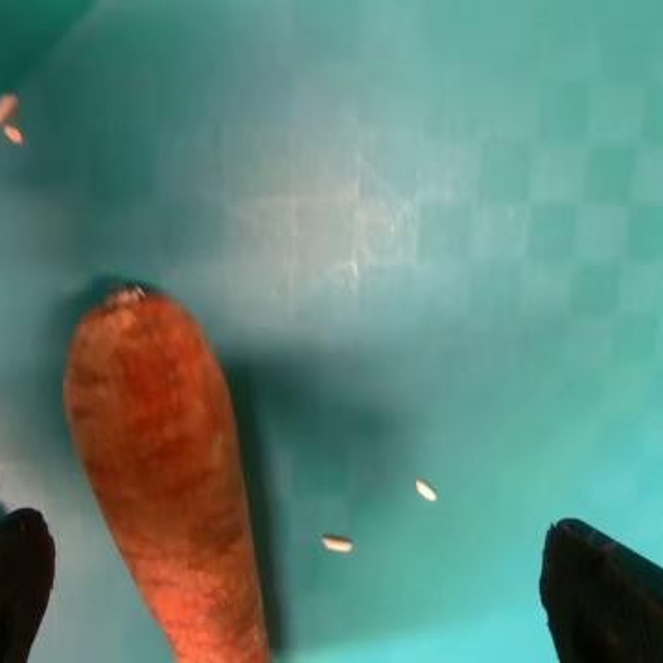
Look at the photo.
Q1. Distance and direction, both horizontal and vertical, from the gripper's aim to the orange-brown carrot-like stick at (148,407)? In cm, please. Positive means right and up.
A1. (-2.3, 2.0)

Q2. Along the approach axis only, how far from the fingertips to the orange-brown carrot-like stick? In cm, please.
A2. 1.0

